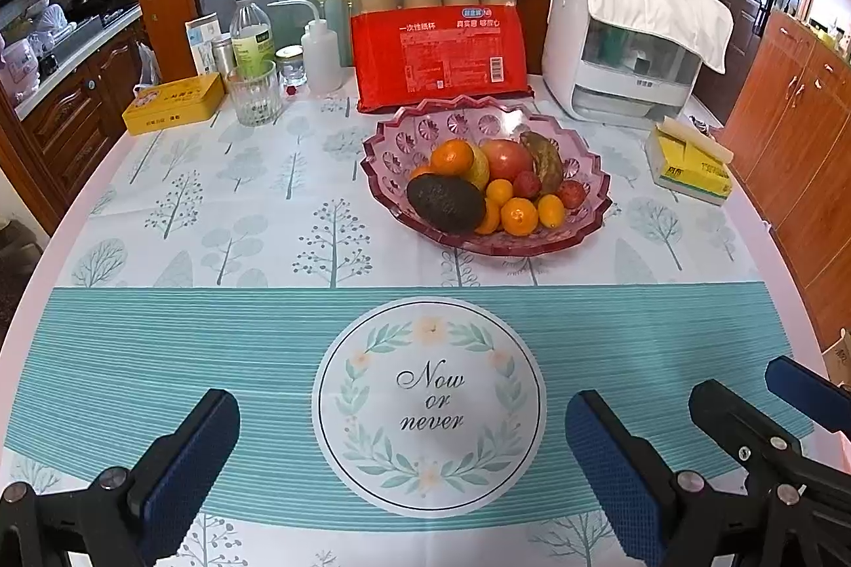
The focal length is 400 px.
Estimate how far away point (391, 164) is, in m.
0.444
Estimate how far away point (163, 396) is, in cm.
32.8
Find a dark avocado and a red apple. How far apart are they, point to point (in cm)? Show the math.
Dark avocado: at (449, 202), depth ≈ 36.4 cm
Red apple: at (507, 157), depth ≈ 42.9 cm
Gap across the image ≈ 10.1 cm
Depth gap = 42.9 - 36.4 = 6.5 cm
Total distance = sqrt(gap across the image^2 + depth gap^2) = sqrt(10.1^2 + 6.5^2) = 12.0 cm
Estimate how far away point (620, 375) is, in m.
0.339
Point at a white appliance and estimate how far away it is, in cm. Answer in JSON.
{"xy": [631, 33], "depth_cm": 44.4}
